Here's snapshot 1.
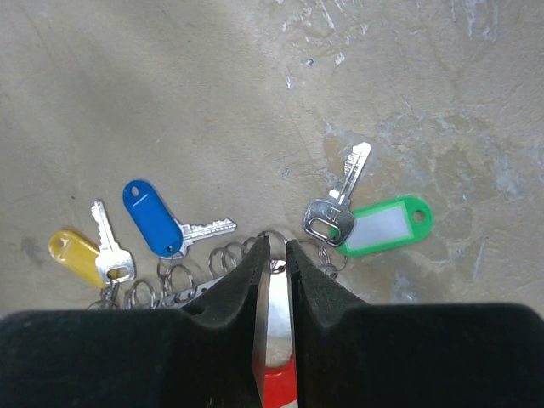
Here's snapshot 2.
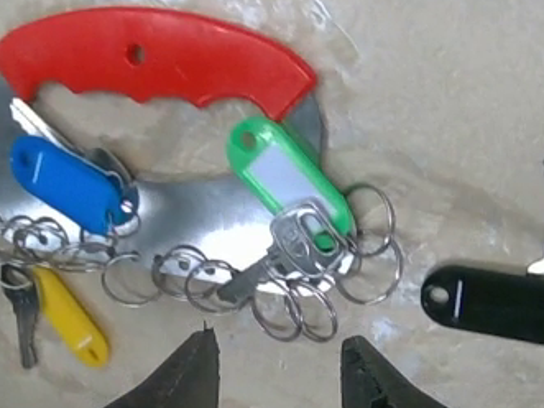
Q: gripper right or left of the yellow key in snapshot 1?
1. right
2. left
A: 1. right
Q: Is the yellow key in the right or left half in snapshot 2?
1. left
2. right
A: 1. left
